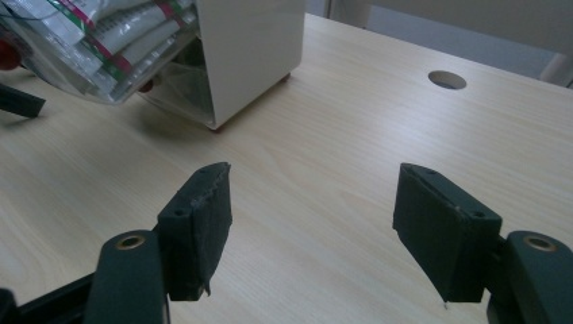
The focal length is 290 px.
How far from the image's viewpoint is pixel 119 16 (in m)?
0.165

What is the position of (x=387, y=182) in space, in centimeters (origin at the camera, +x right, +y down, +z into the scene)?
(8.9, 1.9, 25.9)

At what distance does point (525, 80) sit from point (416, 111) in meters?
0.196

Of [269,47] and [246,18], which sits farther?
[269,47]

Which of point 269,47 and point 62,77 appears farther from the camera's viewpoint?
point 269,47

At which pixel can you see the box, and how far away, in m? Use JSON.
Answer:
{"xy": [245, 46], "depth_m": 0.256}

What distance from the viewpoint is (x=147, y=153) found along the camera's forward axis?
27.3cm

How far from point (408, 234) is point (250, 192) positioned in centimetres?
16.8

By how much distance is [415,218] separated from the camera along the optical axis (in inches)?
3.45

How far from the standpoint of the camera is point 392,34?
1.984 meters

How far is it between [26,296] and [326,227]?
201 mm

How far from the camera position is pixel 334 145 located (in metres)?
0.291

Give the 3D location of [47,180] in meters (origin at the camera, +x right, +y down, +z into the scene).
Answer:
(-0.201, 0.016, 0.246)

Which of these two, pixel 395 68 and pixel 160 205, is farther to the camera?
pixel 395 68

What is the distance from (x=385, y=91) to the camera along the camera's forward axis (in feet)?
1.190

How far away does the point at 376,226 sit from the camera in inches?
8.98

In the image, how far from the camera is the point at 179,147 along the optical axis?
27.9 cm

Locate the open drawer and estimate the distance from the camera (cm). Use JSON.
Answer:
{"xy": [102, 46], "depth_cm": 16.1}

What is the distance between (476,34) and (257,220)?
2.069 metres
